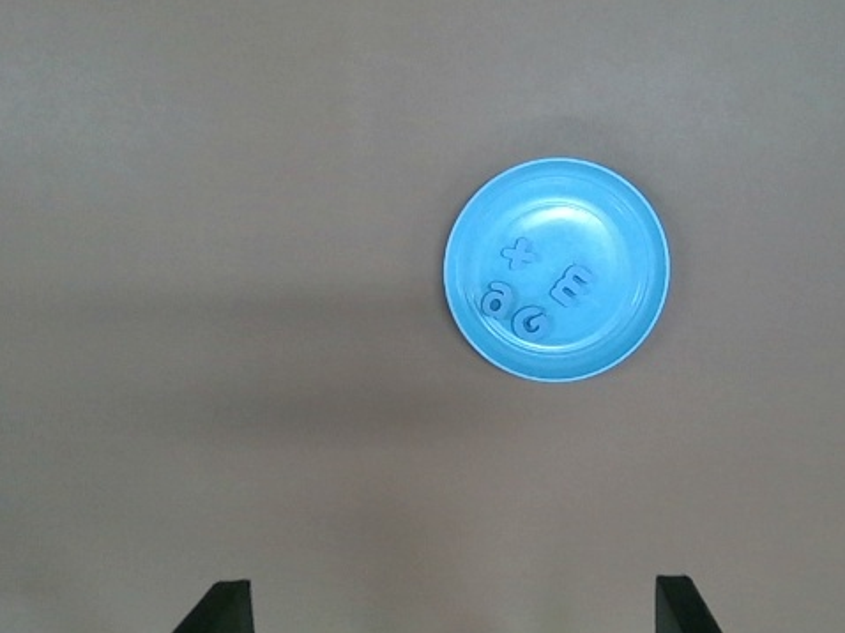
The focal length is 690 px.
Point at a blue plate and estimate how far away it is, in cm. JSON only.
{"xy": [555, 259], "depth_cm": 61.3}
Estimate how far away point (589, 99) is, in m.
0.59
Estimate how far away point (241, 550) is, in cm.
69.7
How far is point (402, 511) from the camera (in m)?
0.68
